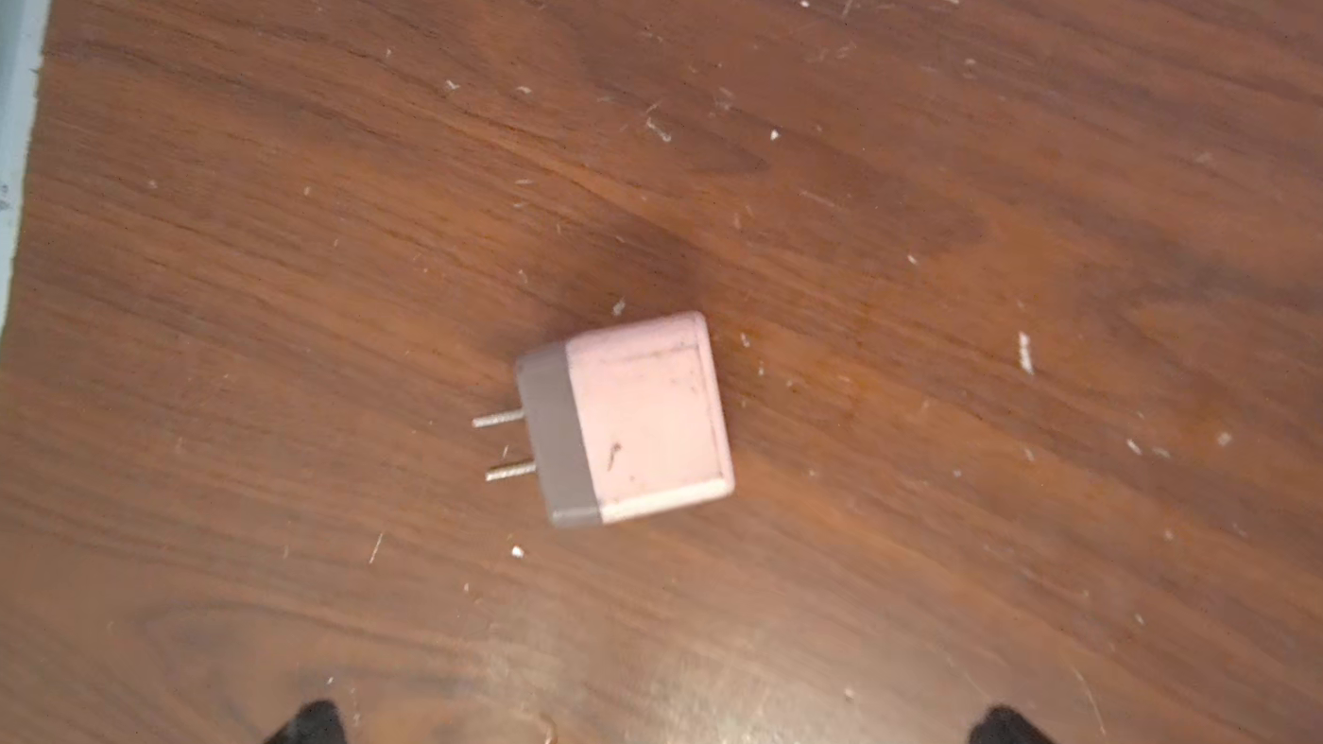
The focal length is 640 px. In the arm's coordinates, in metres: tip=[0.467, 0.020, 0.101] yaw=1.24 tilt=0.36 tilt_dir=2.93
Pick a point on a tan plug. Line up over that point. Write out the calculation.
Tan plug: pixel (632, 422)
Spot straight below the gripper: (663, 503)
Error right in the picture ≈ -0.006 m
Error up in the picture ≈ 0.027 m
Picture right, in the arm's axes = (cos(yaw), sin(yaw)) = (cos(1.24), sin(1.24)) = (0.325, 0.946)
Picture up, in the arm's axes = (-sin(yaw), cos(yaw)) = (-0.946, 0.325)
Move = error right × picture right + error up × picture up = -0.006 × (0.325, 0.946) + 0.027 × (-0.946, 0.325) = (-0.027, 0.003) m
New position = tip + move = (0.467, 0.020) + (-0.027, 0.003) = (0.440, 0.023) m
Distance to move = √((-0.027)² + 0.003²) = 0.027 m
Lined up already (within 0.02 m)? 0.027 ≥ 0.02, so no
